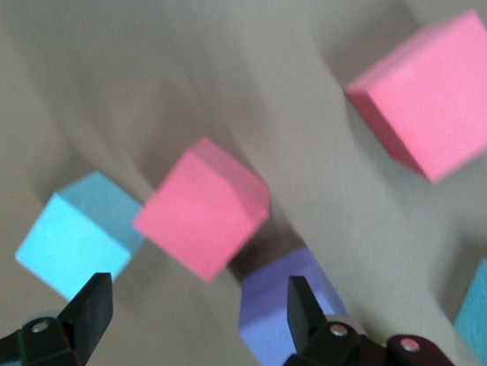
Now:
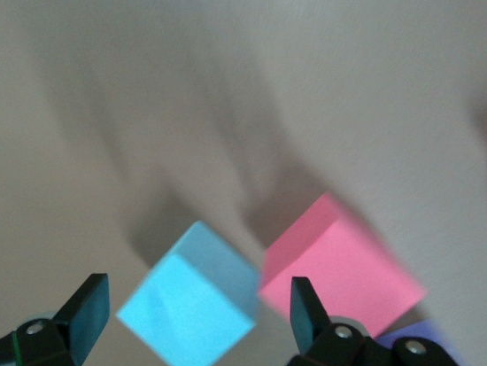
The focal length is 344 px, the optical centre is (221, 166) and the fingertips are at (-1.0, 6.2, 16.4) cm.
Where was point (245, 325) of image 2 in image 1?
[124, 257]
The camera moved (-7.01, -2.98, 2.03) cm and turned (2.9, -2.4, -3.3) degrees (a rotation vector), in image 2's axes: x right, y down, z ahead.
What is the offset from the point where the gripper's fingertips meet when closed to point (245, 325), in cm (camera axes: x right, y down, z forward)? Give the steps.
Same point in image 1: (124, 257)
Lens distortion: small
Without the rotation = (124, 257) rotated by (-2.9, 2.4, 3.3) degrees = (133, 269)
Shift in x = 133 - 245 = -112 px
Pixels from centre = 133 - 221 = -88 px
Depth = (focal length * move right - pixels from centre * move ahead) / shift = (344 * (-7.01) - (-88) * 2.03) / (-112) = (-2411.44 - (-178.64)) / (-112) = -2232.8 / (-112) = 19.9 cm
Right of the camera = (x - centre x) * depth / focal length = (245 - 221) * 19.9 / 344 = 1.4 cm
Down from the camera = (y - centre y) * depth / focal length = (325 - 166) * 19.9 / 344 = 9.2 cm
Offset = (right, down, depth) - fingertips = (1.4, 9.2, 19.9) - (-1.0, 6.2, 16.4) = (2.4, 3.0, 3.5) cm
Between the fingers? no
